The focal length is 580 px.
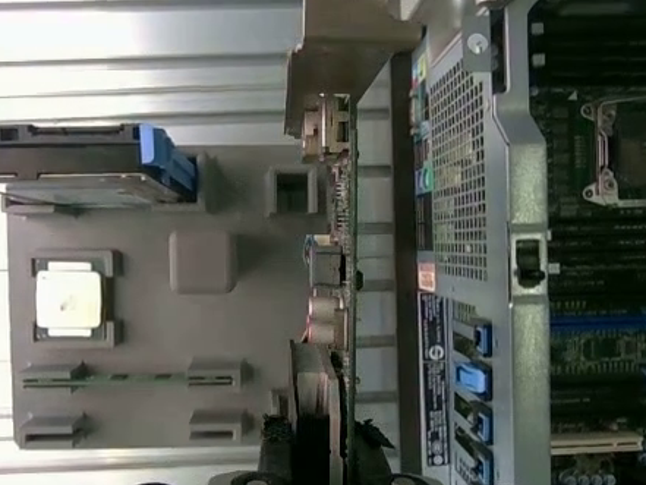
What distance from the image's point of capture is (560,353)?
402 mm

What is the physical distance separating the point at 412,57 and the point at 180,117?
163 millimetres

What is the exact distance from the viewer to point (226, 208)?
1.306ft

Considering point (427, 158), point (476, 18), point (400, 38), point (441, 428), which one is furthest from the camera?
point (441, 428)

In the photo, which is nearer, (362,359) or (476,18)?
(476,18)

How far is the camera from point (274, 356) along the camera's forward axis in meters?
0.400

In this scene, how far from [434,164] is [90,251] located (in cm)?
23.1

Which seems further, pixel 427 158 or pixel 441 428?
pixel 441 428

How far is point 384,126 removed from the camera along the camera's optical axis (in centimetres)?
41.2

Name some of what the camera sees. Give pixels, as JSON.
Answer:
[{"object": "silver bracket", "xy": [339, 53]}]

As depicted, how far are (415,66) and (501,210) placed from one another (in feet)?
0.559

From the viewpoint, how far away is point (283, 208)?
1.258 ft

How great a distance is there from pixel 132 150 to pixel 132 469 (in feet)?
0.844

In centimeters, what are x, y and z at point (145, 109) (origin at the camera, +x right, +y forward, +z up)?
(-12.4, 39.9, 9.3)

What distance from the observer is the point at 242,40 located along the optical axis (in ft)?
1.325

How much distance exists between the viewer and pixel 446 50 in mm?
325

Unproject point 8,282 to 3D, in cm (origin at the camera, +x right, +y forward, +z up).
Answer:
(-22.0, 39.0, -2.7)

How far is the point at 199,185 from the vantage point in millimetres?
361
